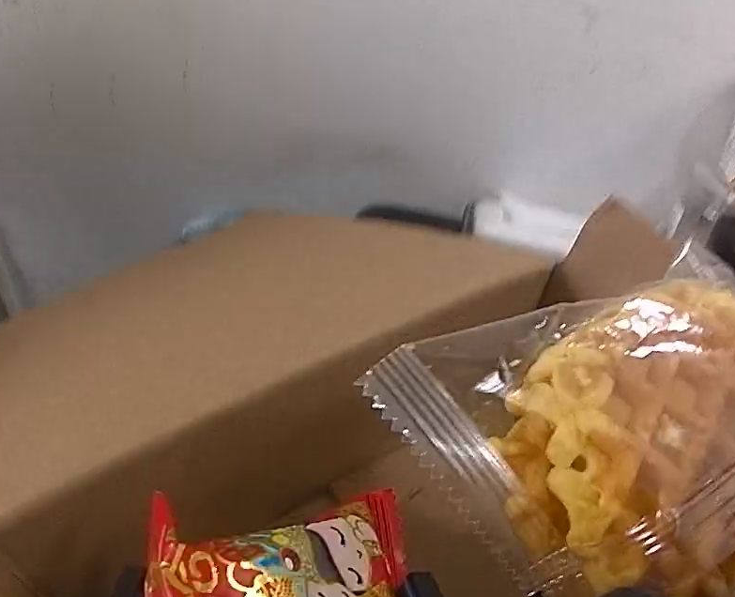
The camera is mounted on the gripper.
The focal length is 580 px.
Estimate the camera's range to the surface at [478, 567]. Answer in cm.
21.5 cm

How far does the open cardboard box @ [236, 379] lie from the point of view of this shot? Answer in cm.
17.0 cm

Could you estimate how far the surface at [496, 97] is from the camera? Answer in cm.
40.6 cm

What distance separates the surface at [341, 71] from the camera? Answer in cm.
41.7 cm

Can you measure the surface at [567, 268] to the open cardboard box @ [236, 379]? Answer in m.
0.144 m

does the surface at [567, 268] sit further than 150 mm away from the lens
yep

